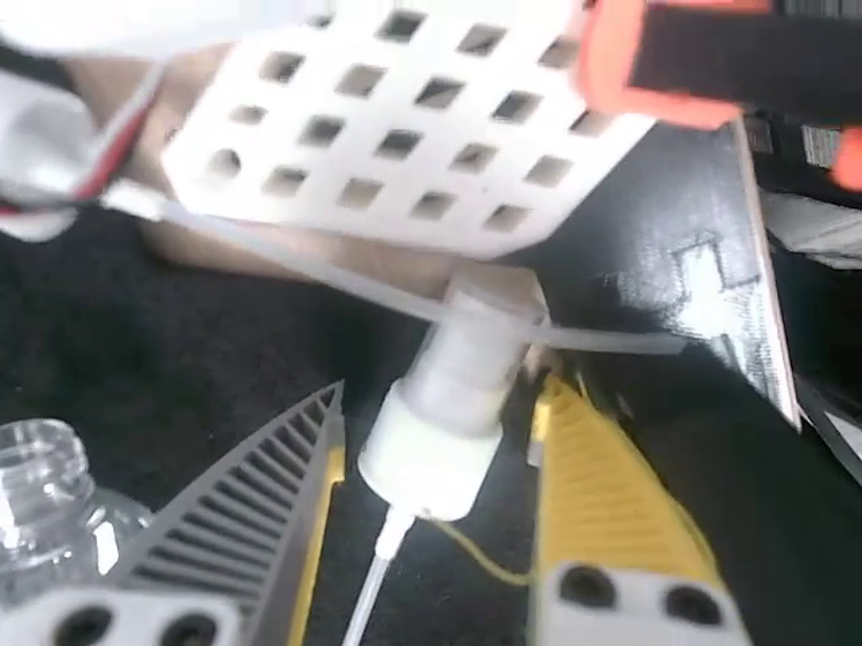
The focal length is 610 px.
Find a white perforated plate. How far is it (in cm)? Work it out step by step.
Pixel: (426, 124)
Endpoints: (182, 129), (647, 129)
Apparent size = 647 − 182 = 465 px
Actual size ≈ 7.1 cm
Distance = focal length × actual size ÷ apparent size = 610 × 7.1 ÷ 465 = 9.3 cm
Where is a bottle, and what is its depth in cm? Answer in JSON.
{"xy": [68, 528], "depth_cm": 11.7}
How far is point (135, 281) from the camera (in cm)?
12.5
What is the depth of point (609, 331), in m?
0.123
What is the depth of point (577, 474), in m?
0.100
